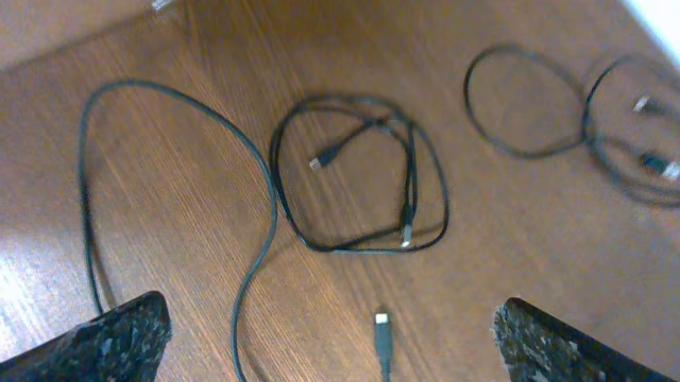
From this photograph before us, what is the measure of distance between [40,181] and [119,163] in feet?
0.179

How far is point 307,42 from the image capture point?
0.311m

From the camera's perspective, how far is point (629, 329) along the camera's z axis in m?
0.294

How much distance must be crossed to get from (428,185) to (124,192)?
242 mm

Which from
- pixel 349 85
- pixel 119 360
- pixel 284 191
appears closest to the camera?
pixel 119 360

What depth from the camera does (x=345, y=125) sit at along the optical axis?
0.298m

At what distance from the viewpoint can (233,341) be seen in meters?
0.245

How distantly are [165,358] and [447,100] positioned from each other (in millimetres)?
310

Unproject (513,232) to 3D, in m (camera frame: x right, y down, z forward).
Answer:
(0.150, 0.036, 0.299)

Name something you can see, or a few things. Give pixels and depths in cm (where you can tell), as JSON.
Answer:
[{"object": "small coil", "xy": [361, 249], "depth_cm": 27.5}, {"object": "long loose cable", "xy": [273, 197]}]

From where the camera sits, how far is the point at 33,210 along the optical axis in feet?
0.811

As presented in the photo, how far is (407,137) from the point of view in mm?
304

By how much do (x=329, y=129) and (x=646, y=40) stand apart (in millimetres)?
372

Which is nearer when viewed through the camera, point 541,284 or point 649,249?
point 541,284

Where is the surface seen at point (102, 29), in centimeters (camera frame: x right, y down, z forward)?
(-20.0, -13.6, 28.6)

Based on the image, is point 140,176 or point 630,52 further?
point 630,52

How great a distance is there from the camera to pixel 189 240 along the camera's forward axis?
0.258 metres

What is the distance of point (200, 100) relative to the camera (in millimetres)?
284
